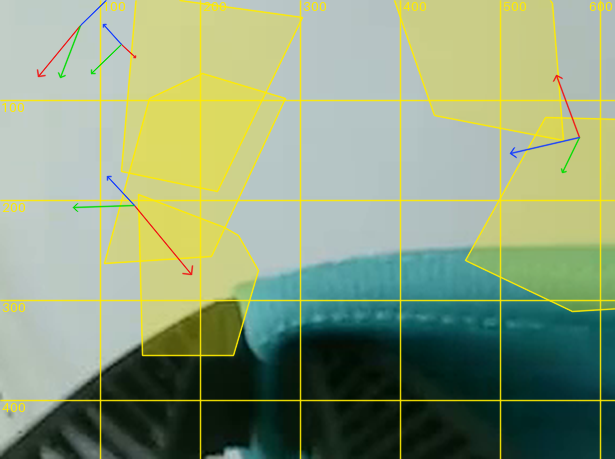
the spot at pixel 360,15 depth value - 0.567 metres
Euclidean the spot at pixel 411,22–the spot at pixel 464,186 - 0.103 metres
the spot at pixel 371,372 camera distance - 0.118 metres
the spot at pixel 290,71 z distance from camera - 0.579 metres
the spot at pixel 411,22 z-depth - 0.562 metres
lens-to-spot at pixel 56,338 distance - 0.632 metres
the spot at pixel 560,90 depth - 0.554 metres
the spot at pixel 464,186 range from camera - 0.571 metres
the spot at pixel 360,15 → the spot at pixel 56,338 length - 0.286 metres
